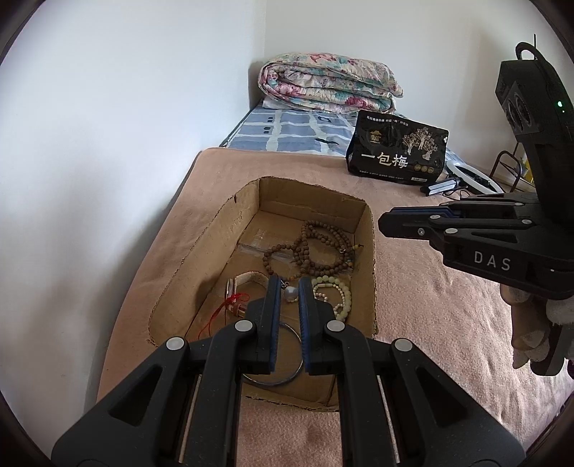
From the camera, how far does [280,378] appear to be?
171 mm

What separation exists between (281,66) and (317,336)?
1088mm

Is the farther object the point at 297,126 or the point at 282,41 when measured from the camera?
the point at 282,41

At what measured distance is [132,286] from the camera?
0.742 ft

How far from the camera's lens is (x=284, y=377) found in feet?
0.562

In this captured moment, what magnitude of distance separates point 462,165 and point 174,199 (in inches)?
37.10

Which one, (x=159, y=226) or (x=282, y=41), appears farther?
(x=282, y=41)

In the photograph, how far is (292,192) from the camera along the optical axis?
1.050 ft

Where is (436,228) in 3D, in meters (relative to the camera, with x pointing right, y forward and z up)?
(0.088, 0.110, -0.001)

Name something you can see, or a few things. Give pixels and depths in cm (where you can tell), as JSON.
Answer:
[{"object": "pearl", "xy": [291, 294], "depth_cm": 23.8}, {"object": "silver bangle", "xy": [267, 384]}, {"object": "cardboard box", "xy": [316, 201], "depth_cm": 31.8}]

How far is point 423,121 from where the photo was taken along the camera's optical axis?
1405mm

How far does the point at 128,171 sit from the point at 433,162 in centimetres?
59.4

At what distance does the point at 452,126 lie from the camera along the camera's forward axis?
1.381 m

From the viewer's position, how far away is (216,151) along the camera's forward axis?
19.23 inches

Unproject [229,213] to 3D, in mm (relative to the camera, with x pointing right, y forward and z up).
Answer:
(-73, 272, 17)

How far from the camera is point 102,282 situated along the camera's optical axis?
193 mm

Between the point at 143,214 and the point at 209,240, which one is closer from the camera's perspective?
the point at 209,240

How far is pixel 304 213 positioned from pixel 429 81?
5.751ft
